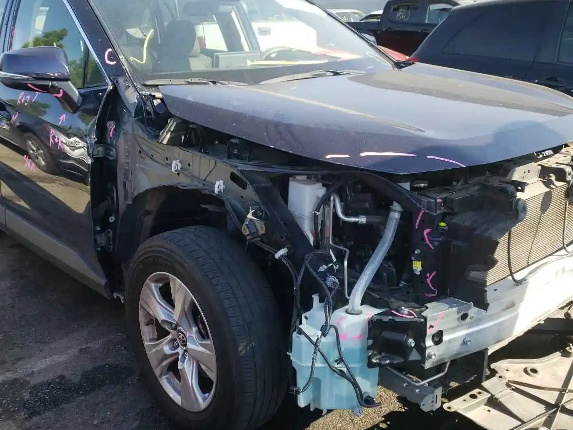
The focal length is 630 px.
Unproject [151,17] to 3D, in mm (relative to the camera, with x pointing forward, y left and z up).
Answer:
(3194, 690, 1011)

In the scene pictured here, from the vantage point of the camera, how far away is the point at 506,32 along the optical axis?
5.49m

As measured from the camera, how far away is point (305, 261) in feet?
7.32

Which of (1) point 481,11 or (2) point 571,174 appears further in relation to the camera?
(1) point 481,11

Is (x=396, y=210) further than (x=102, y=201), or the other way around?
(x=102, y=201)

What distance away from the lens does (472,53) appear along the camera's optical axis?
567 centimetres

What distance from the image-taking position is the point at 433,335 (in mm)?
2074

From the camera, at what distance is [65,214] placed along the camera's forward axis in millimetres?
3229

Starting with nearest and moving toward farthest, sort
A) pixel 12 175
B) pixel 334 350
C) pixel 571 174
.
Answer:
pixel 334 350, pixel 571 174, pixel 12 175

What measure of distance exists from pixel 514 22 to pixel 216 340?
4387 mm

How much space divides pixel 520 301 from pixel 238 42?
197 centimetres

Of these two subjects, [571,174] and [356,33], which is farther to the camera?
[356,33]

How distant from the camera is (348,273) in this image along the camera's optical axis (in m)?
2.32

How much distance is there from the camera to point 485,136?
2164 millimetres

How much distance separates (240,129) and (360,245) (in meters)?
0.63

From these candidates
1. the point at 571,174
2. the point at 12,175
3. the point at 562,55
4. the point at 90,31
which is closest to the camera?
the point at 571,174

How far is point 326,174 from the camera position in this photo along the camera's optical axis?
2269 mm

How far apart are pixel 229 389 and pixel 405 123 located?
1143 mm

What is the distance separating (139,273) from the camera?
8.86 feet

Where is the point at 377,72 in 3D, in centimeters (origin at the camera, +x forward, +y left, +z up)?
(337, -48, 76)

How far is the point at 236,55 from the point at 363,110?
3.72 ft

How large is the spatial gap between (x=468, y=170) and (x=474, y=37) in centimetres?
371

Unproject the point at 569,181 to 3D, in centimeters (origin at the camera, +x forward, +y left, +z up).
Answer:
(250, -109, 13)
